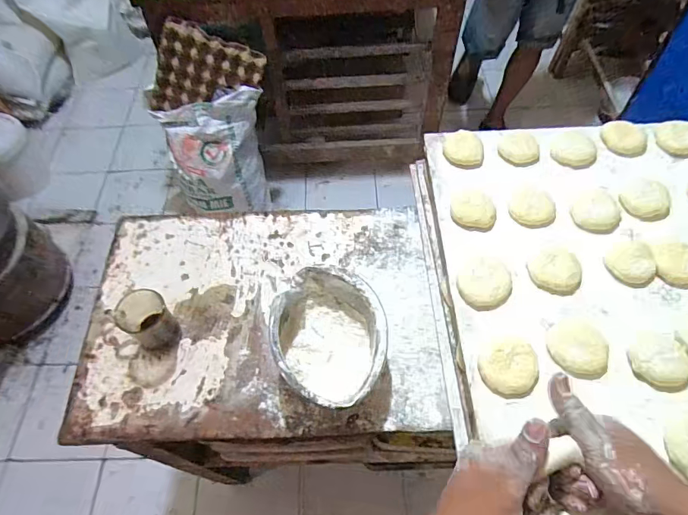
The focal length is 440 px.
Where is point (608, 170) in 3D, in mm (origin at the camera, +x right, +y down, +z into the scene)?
(446, -148, 764)

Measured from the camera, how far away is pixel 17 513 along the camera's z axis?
1.331 metres

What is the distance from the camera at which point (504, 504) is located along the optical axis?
0.320 m

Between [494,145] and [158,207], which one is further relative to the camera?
[158,207]

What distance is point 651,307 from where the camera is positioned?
2.022 ft

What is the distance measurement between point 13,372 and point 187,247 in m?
1.316

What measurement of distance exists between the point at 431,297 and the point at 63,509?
4.456ft

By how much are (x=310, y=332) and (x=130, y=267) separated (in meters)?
0.360

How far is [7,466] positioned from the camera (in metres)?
1.402

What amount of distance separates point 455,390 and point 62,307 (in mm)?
1723

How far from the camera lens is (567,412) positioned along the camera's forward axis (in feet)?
1.123

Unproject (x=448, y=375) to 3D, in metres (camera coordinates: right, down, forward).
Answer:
(0.153, 0.173, 0.656)

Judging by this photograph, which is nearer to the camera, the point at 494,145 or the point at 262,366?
the point at 262,366

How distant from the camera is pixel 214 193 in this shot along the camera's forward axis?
1623 mm

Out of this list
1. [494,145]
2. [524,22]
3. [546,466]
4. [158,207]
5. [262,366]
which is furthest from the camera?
[158,207]

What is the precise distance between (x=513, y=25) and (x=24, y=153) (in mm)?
2249

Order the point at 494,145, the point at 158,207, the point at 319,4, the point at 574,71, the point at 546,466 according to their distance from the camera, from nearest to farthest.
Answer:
the point at 546,466, the point at 494,145, the point at 319,4, the point at 158,207, the point at 574,71

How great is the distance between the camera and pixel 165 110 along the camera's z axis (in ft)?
5.089

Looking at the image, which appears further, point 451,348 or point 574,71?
point 574,71

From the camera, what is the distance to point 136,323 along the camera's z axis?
654mm

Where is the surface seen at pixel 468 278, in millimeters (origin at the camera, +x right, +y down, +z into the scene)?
(176, 30, 636)

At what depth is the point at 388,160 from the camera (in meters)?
2.073

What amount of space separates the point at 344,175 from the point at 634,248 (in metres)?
1.520
